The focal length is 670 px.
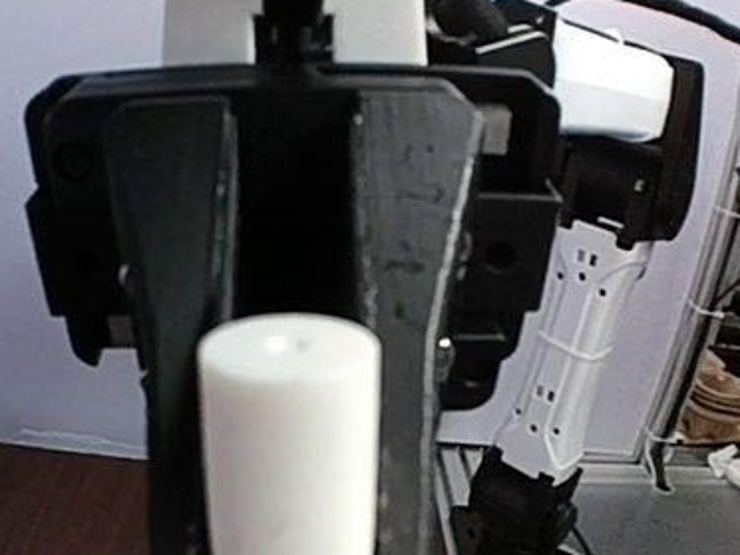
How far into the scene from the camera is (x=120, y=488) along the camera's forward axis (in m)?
0.63

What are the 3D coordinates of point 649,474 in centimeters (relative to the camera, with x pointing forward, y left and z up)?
(76.7, -35.5, -23.6)

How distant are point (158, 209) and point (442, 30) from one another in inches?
6.26

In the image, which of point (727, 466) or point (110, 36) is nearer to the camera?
point (110, 36)

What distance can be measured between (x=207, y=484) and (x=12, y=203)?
2.231 feet

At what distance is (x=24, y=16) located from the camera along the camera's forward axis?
57.0 cm

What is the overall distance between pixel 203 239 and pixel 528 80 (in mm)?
75

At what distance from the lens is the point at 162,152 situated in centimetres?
8.9

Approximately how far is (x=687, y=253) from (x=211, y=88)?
0.72 meters

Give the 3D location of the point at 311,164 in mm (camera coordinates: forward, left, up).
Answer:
(109, 9, 19)

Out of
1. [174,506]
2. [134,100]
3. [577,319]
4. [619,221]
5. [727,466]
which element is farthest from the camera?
[727,466]

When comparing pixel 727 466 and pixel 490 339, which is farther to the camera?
pixel 727 466

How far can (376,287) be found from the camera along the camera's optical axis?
7.8 cm

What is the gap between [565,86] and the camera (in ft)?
0.97

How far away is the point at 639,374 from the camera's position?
0.76 m

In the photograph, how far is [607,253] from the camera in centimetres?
43.7

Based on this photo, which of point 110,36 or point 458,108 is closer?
point 458,108

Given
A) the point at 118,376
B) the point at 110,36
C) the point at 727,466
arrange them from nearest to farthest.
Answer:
the point at 110,36 < the point at 118,376 < the point at 727,466

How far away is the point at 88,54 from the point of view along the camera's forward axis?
1.937 feet

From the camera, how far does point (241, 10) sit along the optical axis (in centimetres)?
11.7

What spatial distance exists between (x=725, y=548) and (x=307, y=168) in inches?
29.39

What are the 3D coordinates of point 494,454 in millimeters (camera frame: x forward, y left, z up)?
(509, -100, -137)

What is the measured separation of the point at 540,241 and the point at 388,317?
0.07 metres
